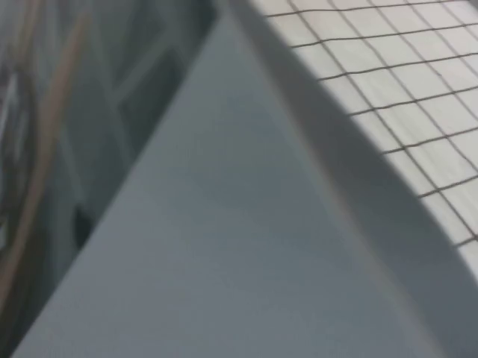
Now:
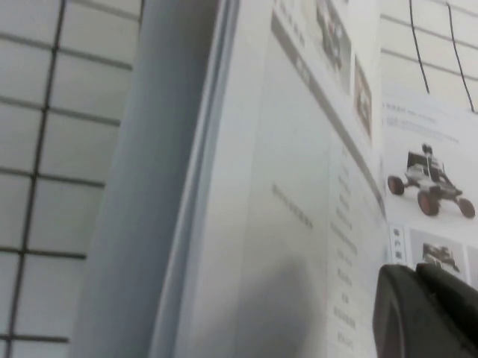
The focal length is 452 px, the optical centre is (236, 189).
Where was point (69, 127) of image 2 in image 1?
out of view
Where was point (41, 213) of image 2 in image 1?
out of view
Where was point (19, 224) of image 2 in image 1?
out of view
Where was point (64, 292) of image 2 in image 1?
out of view
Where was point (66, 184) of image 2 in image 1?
out of view
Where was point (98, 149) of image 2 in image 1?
out of view
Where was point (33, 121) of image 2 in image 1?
out of view
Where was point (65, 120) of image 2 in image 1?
out of view
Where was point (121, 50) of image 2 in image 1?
out of view
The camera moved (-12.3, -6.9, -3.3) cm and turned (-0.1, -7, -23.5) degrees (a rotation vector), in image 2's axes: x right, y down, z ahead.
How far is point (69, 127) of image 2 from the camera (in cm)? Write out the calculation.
Same point in image 1: out of view, so can't triangulate
Depth: about 25.9 cm
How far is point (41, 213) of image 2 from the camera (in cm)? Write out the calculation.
Same point in image 1: out of view, so can't triangulate
Depth: about 23.6 cm
